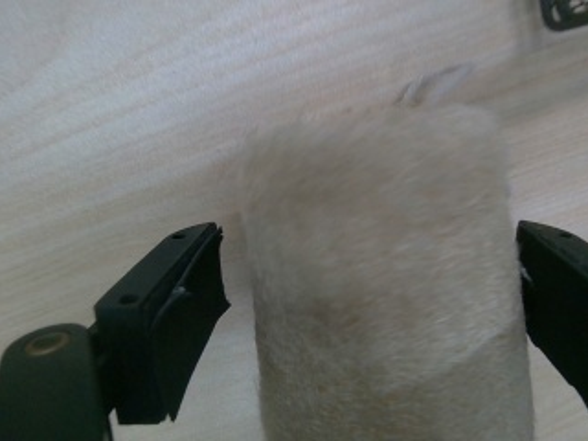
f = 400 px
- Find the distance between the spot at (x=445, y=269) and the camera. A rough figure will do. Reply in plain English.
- Along the camera's viewing axis, the spot at (x=445, y=269) is 67 millimeters out.
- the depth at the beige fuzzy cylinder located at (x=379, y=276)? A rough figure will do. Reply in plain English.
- The beige fuzzy cylinder located at (x=379, y=276) has a depth from the camera of 67 millimeters.
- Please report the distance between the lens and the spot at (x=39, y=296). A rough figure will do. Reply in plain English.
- The camera is separated from the spot at (x=39, y=296) by 128 millimeters.
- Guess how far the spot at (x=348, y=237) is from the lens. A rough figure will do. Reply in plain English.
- The spot at (x=348, y=237) appears at a camera distance of 68 millimeters.
